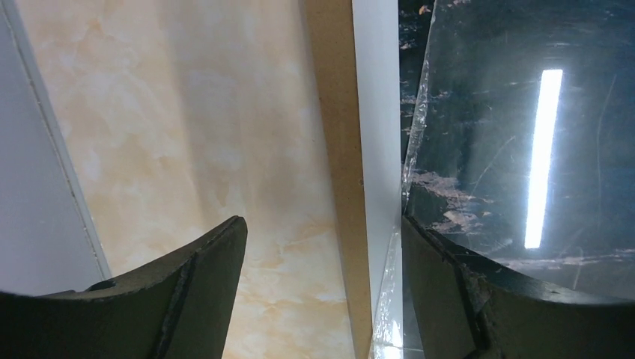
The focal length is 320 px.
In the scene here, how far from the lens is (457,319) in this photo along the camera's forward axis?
8.6 centimetres

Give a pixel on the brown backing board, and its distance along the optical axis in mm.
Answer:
(337, 112), 140 mm

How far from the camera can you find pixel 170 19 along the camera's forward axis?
138 mm

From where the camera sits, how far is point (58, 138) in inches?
6.77

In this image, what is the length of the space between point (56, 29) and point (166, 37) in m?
0.054

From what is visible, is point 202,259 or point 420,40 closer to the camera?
point 202,259

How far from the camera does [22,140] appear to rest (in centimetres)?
17.2

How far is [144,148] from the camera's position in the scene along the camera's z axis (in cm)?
16.1

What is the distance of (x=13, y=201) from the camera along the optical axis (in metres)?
0.182

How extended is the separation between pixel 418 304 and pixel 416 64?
94mm

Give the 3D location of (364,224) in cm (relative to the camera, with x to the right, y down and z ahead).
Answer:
(2.0, 2.2, 15.7)

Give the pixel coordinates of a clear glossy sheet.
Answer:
[487, 112]

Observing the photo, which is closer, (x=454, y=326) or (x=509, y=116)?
(x=454, y=326)

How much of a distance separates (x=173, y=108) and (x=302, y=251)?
0.095 meters

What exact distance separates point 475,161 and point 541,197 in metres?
0.033

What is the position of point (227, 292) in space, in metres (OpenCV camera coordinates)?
(-0.036, 0.042, 0.120)

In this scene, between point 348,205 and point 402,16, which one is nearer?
point 402,16

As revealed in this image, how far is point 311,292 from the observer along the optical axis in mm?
177

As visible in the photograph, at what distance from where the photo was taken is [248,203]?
0.164 m
